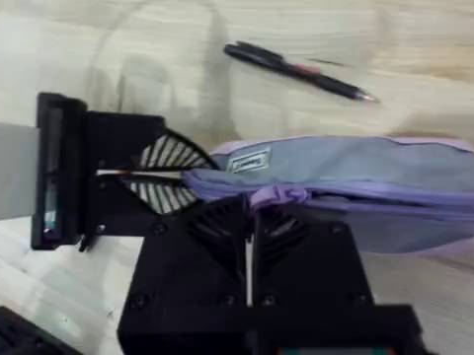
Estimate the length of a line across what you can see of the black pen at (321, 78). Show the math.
Actual size ≈ 14.1 cm
Edges: (226, 45), (377, 98)
Size in pixels = √((377 − 226)² + (98 − 45)²) = 160 px
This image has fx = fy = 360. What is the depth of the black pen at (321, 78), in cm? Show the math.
Distance from the camera = focal length × actual size ÷ size in pixels = 360 × 14.1 ÷ 160 = 31.7 cm
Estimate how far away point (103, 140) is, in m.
0.248
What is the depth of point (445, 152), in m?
0.231
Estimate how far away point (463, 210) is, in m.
0.216
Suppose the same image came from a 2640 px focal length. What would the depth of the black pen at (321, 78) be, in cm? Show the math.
Distance from the camera = focal length × actual size ÷ size in pixels = 2640 × 14.1 ÷ 160 = 232.7 cm
